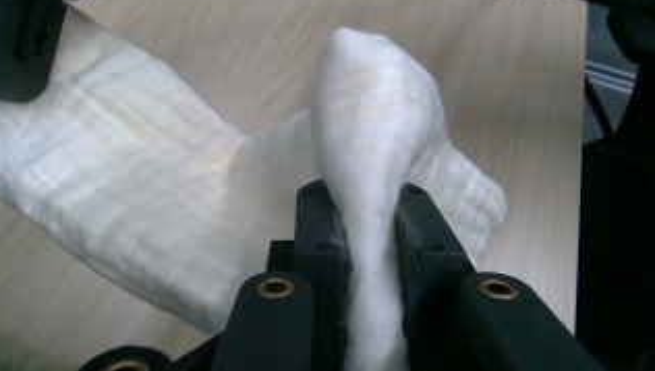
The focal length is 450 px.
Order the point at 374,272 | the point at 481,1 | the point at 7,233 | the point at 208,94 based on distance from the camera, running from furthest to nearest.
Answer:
the point at 481,1 → the point at 208,94 → the point at 7,233 → the point at 374,272

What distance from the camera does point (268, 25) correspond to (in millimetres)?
417

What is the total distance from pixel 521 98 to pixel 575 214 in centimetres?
11.5

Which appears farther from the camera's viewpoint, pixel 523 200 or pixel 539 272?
pixel 523 200

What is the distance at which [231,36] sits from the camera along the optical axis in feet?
1.330

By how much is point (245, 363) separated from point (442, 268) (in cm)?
3.8

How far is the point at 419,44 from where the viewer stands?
419 mm

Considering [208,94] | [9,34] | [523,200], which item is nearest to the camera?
[9,34]

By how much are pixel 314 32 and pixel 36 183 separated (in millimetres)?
329

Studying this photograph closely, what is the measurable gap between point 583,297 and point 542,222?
0.123 metres

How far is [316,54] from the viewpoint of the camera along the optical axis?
1.315 feet

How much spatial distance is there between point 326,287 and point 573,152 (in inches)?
13.89

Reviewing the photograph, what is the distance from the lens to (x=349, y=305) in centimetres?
8.6

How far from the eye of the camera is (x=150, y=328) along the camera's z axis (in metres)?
0.268

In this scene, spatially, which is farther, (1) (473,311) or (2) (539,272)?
(2) (539,272)

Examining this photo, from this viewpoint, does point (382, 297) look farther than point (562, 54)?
No

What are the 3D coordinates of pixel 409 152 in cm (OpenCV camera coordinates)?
(2.0, -0.8, 11.2)

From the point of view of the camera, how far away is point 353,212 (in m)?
0.096

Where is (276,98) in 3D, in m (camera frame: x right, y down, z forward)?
(-0.042, -0.072, 0.371)

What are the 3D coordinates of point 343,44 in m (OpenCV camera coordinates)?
(0.004, -0.041, 0.129)

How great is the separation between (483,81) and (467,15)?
89mm

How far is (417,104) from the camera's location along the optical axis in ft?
0.396

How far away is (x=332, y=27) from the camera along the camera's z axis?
422 millimetres
